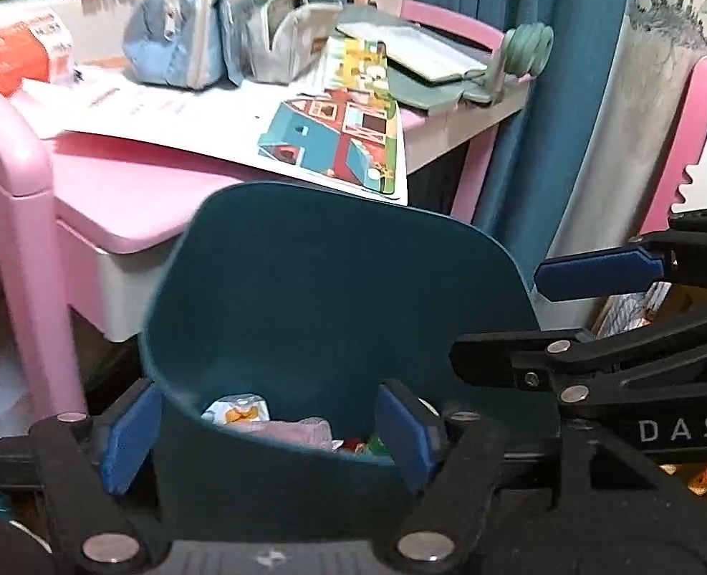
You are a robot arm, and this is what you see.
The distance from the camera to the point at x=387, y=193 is three hundred ninety-two millimetres.
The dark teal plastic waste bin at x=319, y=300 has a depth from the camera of four hundred twenty-five millimetres.
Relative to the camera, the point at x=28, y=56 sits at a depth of four hundred one millimetres.
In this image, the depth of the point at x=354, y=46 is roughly six hundred fifty-two millimetres.
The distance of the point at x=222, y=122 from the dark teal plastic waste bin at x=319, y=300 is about one hundred fifty-nine millimetres.
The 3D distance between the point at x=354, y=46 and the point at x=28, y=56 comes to four hundred eight millimetres.
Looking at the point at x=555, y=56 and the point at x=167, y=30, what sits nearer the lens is the point at x=167, y=30.
